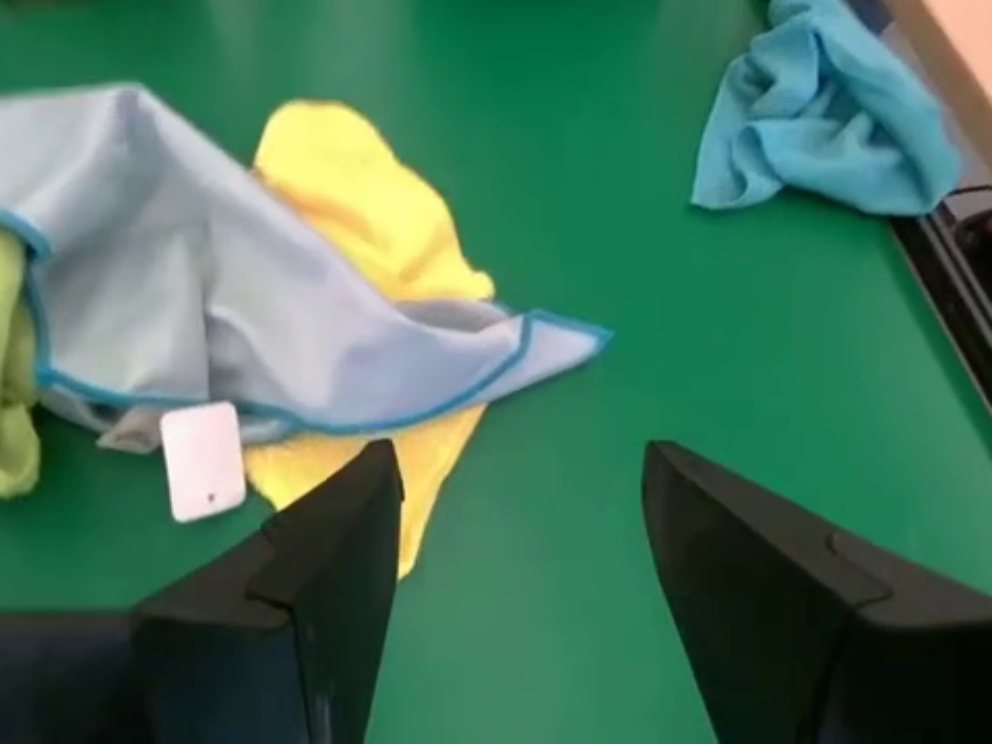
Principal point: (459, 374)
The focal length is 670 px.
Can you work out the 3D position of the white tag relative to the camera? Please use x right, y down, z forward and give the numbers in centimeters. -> -11.5, 4.0, 30.3
